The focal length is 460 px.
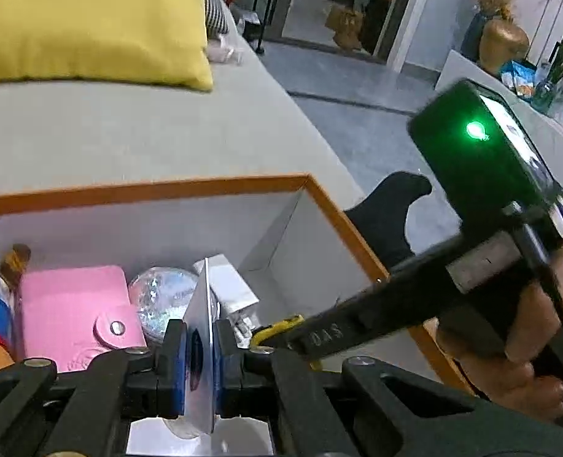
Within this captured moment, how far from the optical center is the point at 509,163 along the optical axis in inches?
6.35

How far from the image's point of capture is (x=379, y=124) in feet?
6.51

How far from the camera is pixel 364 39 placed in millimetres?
2976

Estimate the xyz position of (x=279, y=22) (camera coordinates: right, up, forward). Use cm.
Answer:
(1.8, 112.9, 237.2)

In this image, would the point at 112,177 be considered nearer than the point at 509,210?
No

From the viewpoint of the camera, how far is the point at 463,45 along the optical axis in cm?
259.3

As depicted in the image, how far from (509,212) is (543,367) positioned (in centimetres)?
8.2

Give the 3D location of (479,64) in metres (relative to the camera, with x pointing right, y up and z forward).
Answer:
(1.192, 0.937, 2.419)

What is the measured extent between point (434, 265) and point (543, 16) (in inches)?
106.45

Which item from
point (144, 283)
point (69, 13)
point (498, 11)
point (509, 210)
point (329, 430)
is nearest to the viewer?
point (329, 430)

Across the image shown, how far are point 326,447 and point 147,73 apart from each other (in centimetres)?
66.1

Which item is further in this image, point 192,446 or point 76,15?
point 76,15

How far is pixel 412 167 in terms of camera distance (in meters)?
1.76

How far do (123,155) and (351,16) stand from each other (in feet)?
9.56

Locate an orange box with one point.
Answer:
(108, 192)

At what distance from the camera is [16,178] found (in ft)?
1.39

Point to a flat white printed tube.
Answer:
[204,303]

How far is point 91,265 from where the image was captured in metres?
0.31

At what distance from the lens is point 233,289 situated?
35.2 cm
